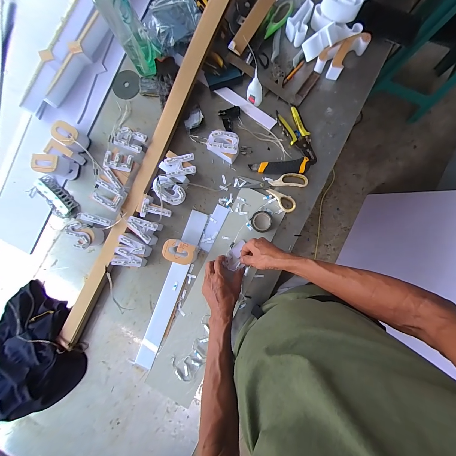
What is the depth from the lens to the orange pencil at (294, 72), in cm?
60.0
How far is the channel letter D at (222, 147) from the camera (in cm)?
58.5
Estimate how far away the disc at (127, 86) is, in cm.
65.1
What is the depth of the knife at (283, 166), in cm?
58.2
